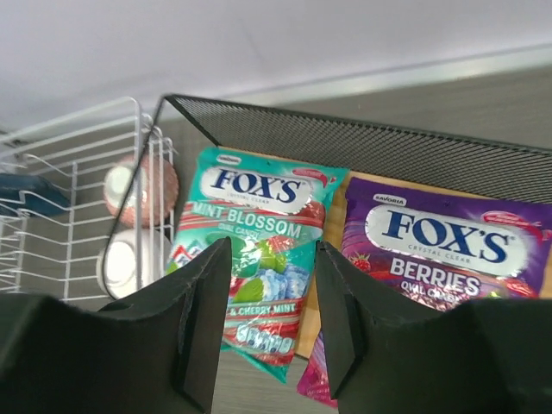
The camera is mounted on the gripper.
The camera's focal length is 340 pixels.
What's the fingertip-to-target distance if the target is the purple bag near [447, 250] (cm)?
13.2 cm
